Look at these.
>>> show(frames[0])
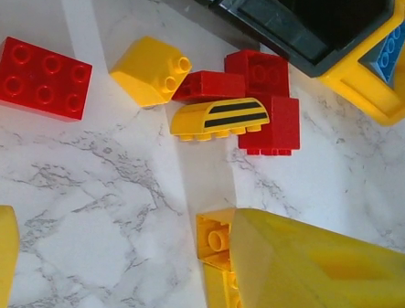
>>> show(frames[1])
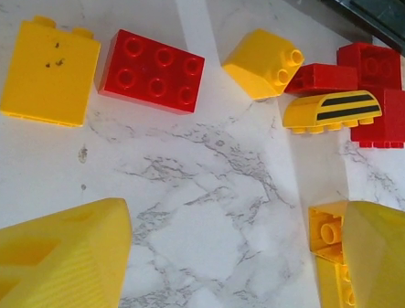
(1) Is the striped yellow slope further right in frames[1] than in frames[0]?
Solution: yes
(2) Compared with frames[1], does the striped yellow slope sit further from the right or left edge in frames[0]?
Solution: right
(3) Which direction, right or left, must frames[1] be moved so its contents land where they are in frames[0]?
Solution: left
